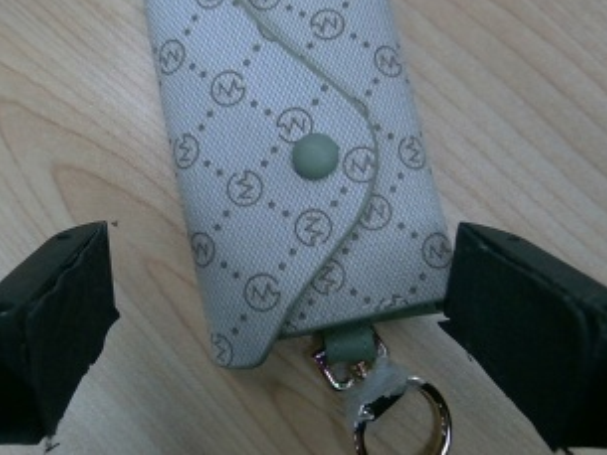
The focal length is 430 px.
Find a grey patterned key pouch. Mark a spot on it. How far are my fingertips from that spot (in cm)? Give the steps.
Where the fingertips would meet: pixel (275, 249), depth ~ 11.2 cm
Grey patterned key pouch: pixel (321, 243), depth ~ 9.9 cm
Forward = object depth - fingertip depth = 9.9 - 11.2 = -1.3 cm
Right of the fingertips ~ 0.9 cm
Down from the fingertips ~ -0.2 cm
Total distance = sqrt(forward**2 + right**2 + down**2) = sqrt((-1.3)**2 + 0.9**2 + (-0.2)**2) = 1.6 cm
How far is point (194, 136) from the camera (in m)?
0.105
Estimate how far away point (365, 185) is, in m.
0.099
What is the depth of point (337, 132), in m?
0.099
